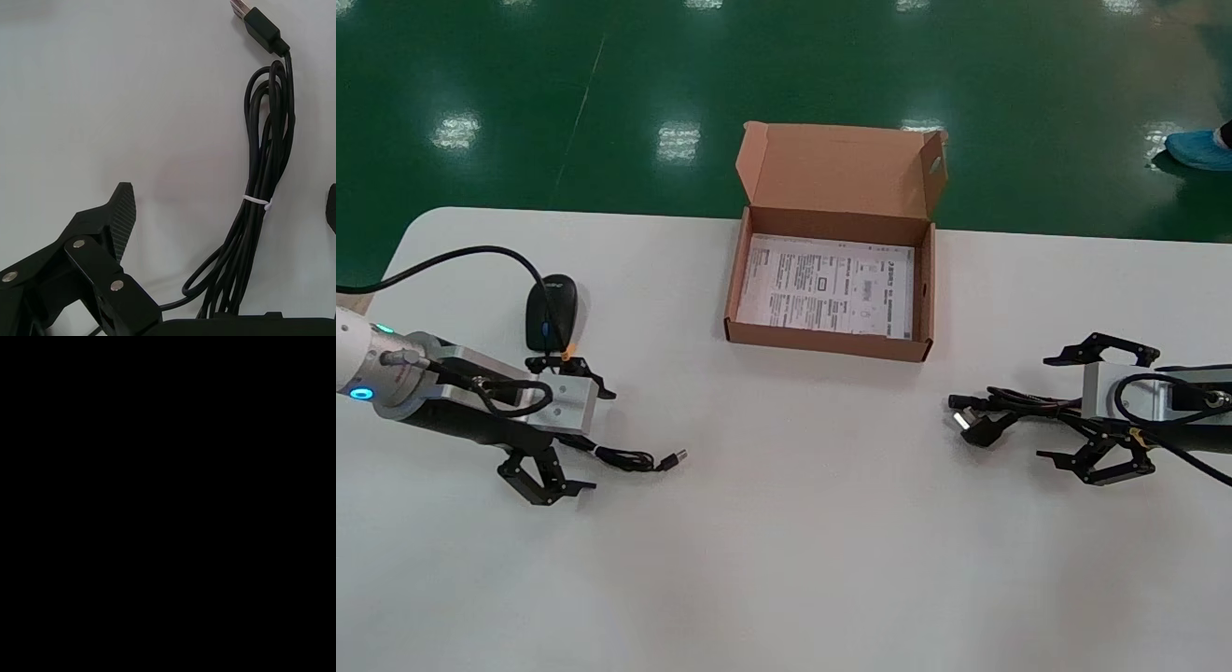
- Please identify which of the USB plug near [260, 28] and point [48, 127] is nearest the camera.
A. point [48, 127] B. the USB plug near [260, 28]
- B
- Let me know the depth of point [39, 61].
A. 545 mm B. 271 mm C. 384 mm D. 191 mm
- D
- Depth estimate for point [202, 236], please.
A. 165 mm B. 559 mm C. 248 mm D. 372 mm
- A
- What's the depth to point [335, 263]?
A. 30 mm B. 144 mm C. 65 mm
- B
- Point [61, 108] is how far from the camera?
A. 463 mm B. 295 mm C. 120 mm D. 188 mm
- D
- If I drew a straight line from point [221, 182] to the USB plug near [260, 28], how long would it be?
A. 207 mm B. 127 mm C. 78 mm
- C
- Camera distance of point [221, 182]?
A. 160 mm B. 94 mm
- A
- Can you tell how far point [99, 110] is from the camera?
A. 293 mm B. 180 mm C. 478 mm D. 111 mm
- B
